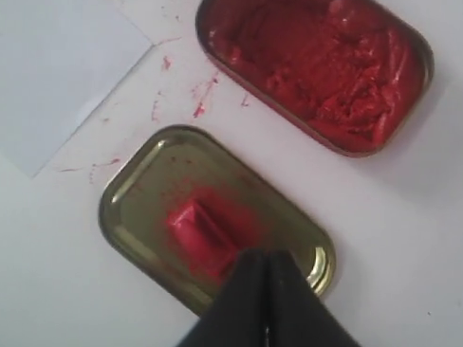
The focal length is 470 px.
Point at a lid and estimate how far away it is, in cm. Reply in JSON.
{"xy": [142, 203], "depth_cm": 27.5}
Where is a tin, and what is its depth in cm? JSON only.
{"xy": [317, 60], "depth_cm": 28.2}
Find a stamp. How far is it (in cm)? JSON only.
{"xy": [199, 228], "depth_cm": 25.3}
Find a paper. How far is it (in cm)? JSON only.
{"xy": [38, 60], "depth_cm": 27.4}
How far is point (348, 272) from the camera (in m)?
0.29
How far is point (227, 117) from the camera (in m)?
0.28
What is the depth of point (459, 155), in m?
0.29
